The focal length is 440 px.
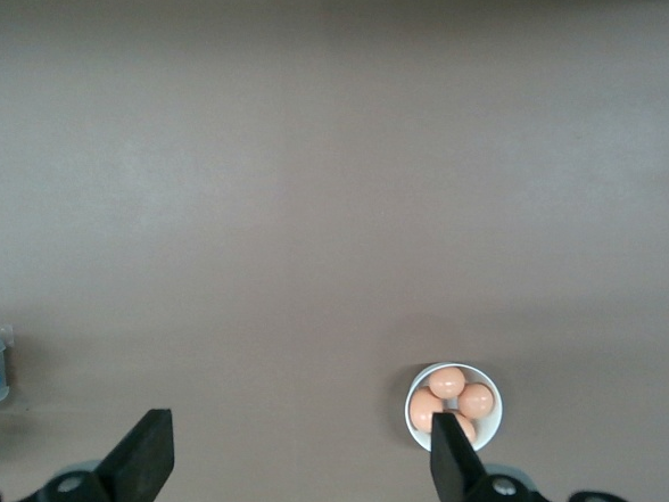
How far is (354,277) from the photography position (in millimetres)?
570

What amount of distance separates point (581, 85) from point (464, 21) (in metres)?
0.167

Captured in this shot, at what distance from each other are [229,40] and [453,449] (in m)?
0.562

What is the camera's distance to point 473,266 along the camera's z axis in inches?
22.26

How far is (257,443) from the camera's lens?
58.6cm

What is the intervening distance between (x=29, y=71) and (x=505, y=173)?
0.620m

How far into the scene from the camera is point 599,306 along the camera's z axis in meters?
0.565

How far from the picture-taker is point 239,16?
551mm

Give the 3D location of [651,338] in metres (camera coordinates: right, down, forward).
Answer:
(0.414, 0.115, 0.566)

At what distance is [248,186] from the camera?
1.854 feet

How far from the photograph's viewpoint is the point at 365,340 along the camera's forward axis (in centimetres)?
57.5

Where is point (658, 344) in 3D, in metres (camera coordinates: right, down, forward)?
(0.423, 0.122, 0.567)

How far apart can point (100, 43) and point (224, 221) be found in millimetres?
272

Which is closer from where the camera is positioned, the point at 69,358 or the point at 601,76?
the point at 601,76

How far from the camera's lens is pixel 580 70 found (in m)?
0.547

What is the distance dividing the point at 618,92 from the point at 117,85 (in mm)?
629

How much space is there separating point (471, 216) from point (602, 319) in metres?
0.219

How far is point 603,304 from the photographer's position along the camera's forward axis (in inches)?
22.23

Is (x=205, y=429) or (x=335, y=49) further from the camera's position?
(x=205, y=429)

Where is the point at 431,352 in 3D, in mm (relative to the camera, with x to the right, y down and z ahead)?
(127, 133, 573)
